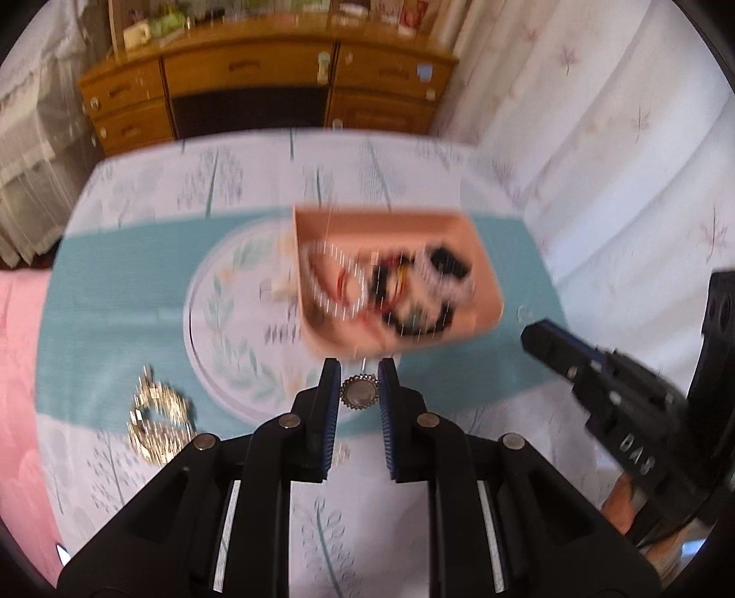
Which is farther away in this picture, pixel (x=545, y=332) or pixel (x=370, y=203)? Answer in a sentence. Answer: Pixel (x=370, y=203) is the farther one.
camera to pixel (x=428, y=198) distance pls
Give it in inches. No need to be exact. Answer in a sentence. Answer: That's 13 inches.
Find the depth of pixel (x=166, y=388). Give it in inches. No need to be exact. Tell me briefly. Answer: Close to 7 inches.
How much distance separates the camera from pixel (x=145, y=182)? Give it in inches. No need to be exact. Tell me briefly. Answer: Around 11 inches.
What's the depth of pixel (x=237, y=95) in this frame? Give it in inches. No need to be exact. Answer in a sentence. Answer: I'd estimate 24 inches.
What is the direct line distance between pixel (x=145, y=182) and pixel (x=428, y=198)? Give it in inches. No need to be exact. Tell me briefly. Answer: 15 inches or so.
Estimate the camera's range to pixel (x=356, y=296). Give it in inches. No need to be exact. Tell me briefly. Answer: Looks like 10 inches.
